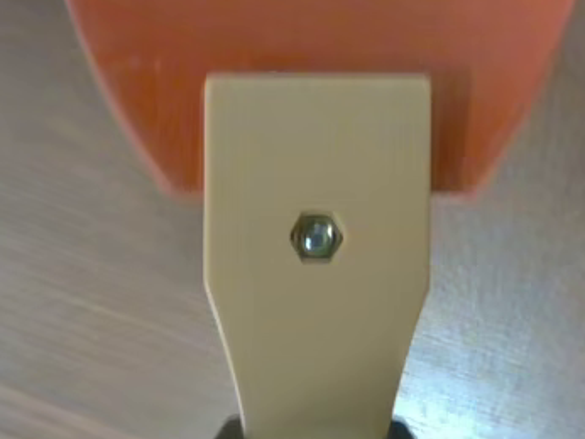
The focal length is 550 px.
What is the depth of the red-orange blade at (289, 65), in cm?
8.2
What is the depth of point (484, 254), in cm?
15.5
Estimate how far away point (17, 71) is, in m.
0.145
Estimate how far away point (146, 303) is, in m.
0.161
